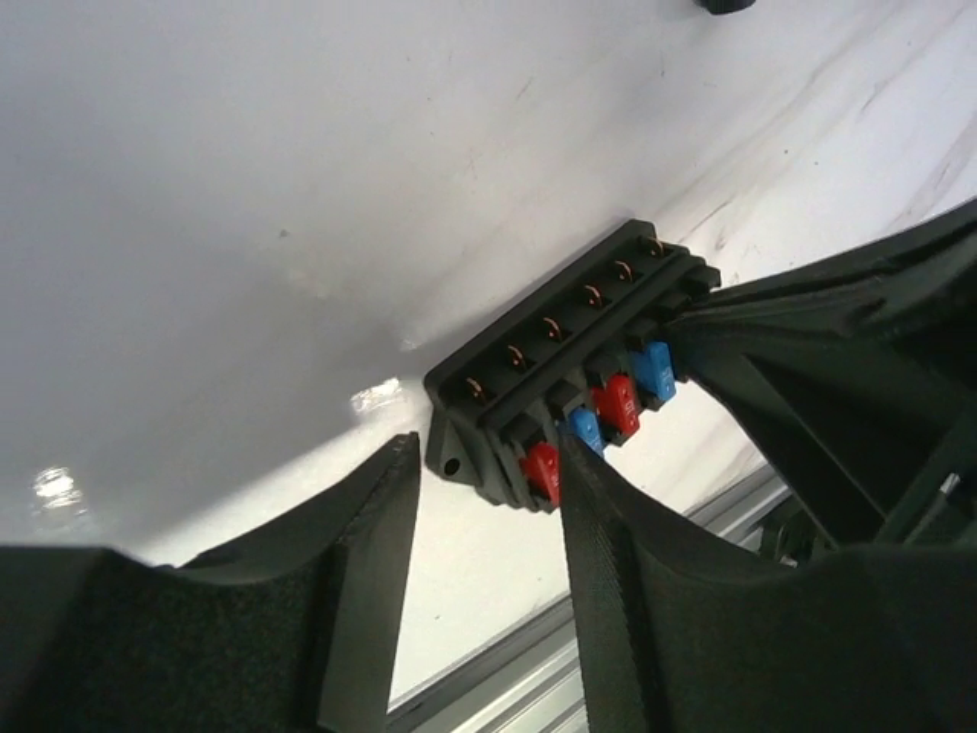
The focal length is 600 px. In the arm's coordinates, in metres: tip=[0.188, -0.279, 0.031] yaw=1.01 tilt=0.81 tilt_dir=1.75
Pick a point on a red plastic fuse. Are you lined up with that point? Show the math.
Red plastic fuse: at (615, 400)
Going straight down, the gripper lands at: (448, 431)
Error right in the image ~ 0.040 m
Error up in the image ~ 0.004 m
Image right, in the arm's axes = (cos(yaw), sin(yaw)) = (cos(1.01), sin(1.01)) = (0.532, 0.847)
Image up, in the arm's axes = (-sin(yaw), cos(yaw)) = (-0.847, 0.532)
Move = error right * image right + error up * image up = 0.040 * (0.532, 0.847) + 0.004 * (-0.847, 0.532) = (0.018, 0.036) m
Goal = tip + move = (0.188, -0.279) + (0.018, 0.036) = (0.206, -0.243) m
Distance to move = sqrt(0.018**2 + 0.036**2) = 0.040 m
Lined up (within 0.02 m)? 0.040 >= 0.02, so no
